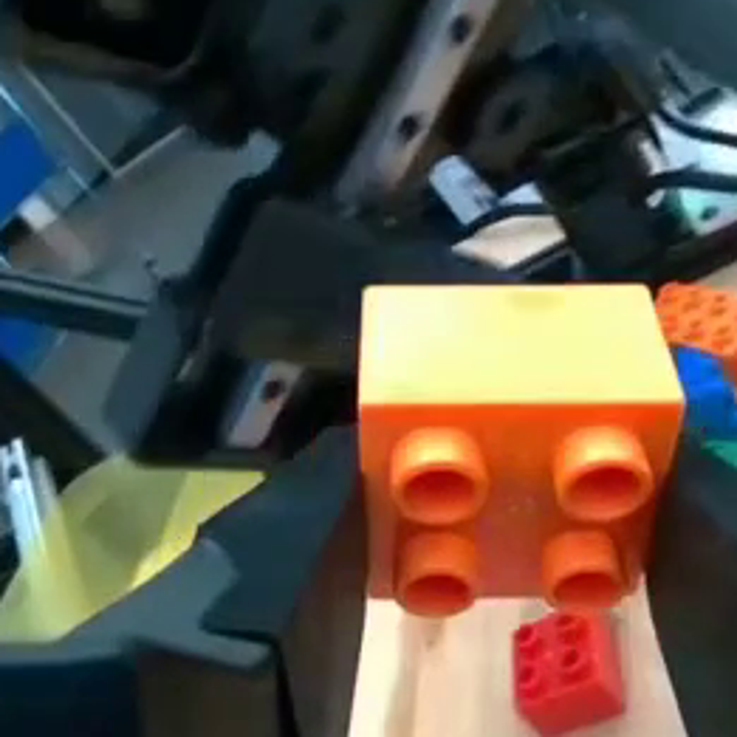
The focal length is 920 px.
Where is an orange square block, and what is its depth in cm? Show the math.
Pixel: (520, 382)
Opposite edges: (360, 450), (673, 450)
Size in pixels = 673 - 360 = 313 px
Real size ~ 3.1 cm
Depth = focal length * real size / size in pixels = 920 * 3.1 / 313 = 9.1 cm
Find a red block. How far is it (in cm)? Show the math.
Pixel: (563, 650)
Opposite edges: (514, 687), (617, 658)
Size in pixels = sqrt((617 - 514)**2 + (687 - 658)**2) = 107 px
Real size ~ 3.5 cm
Depth = focal length * real size / size in pixels = 920 * 3.5 / 107 = 30.1 cm
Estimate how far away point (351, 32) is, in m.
0.160
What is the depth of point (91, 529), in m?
0.537
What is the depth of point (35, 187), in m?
4.164
